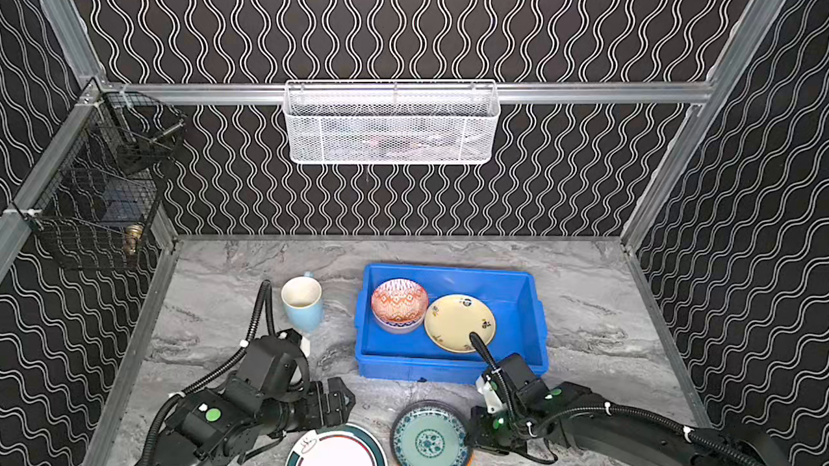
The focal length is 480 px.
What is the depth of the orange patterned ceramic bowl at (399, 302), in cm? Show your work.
Physical size ≈ 11.8 cm
Edge pixels: (371, 302), (427, 302)
Apparent size = 427 − 371 = 56 px
Distance from the camera = focal length × physical size ÷ apparent size = 480 × 11.8 ÷ 56 = 101.1 cm
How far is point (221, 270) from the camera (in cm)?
116.5
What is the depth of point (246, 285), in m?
1.132
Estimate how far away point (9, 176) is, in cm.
72.7
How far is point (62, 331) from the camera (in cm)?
85.4
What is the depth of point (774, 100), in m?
0.822
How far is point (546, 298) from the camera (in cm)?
111.3
